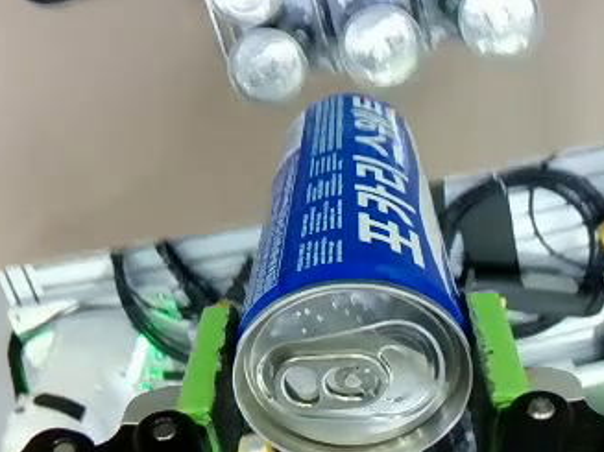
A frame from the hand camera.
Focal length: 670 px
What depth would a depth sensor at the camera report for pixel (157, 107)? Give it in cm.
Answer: 56.6
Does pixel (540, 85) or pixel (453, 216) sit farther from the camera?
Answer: pixel (453, 216)
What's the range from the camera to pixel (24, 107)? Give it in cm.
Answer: 57.3
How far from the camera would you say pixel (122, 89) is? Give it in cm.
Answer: 56.0
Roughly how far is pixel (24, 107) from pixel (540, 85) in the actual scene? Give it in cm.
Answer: 46.1
